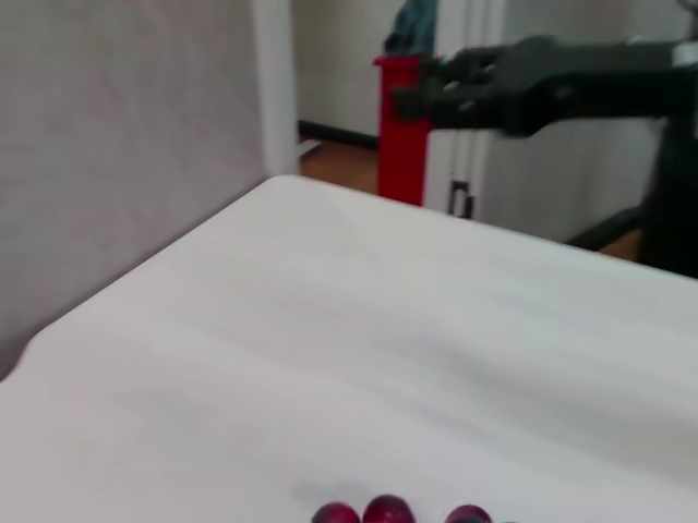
What's the distance from my viewpoint to the point at x=44, y=494, in cm? Format: JSON -> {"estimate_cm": 48.9}
Estimate the real-world distance between the white tabletop at x=360, y=349 and the point at x=44, y=494. (in cm) Format: JSON -> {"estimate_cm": 28.8}
Work out how far the white tabletop at x=360, y=349 is from the camera's viewpoint. (in cm) Format: JSON -> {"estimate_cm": 63.3}
For this image, determine the depth of the point at x=433, y=294. (in cm) Format: JSON -> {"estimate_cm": 70.7}
Can you tell how far the point at x=227, y=72 is from the camera, in cm? Format: JSON -> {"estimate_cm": 79.8}
